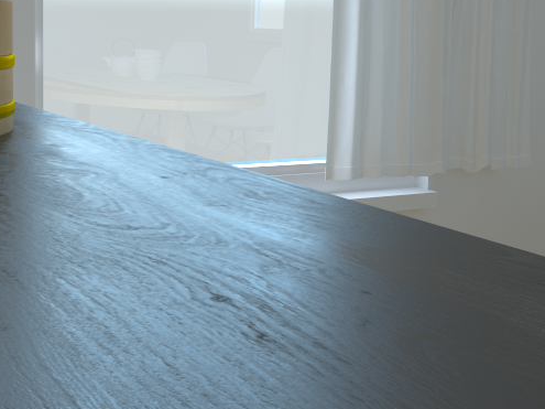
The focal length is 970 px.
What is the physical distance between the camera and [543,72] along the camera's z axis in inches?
132

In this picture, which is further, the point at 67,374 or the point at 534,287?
the point at 534,287

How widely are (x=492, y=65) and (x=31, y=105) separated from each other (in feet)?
4.73

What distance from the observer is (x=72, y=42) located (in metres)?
2.53

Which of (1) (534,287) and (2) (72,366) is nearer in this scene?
(2) (72,366)

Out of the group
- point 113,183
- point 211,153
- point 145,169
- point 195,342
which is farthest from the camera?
point 211,153

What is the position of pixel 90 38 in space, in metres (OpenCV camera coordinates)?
(-0.48, -0.44, 2.56)

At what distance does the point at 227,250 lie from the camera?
53cm

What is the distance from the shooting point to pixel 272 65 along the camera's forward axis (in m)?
2.88

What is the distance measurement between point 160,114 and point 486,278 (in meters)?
2.27

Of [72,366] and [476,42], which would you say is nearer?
[72,366]

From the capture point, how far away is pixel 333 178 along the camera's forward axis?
9.42 feet

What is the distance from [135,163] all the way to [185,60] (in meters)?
1.94

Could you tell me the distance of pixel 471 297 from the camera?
46cm

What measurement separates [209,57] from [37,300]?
2.38 meters

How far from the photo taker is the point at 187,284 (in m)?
0.46

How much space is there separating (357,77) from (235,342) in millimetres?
2479

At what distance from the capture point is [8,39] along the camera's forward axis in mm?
986

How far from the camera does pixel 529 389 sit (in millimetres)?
350

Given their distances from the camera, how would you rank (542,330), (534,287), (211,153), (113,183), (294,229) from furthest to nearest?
1. (211,153)
2. (113,183)
3. (294,229)
4. (534,287)
5. (542,330)

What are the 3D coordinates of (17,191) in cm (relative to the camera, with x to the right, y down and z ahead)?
(-18, -1, 68)

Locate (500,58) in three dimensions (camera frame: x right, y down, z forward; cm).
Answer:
(72, -46, 313)

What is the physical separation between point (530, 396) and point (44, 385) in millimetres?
167
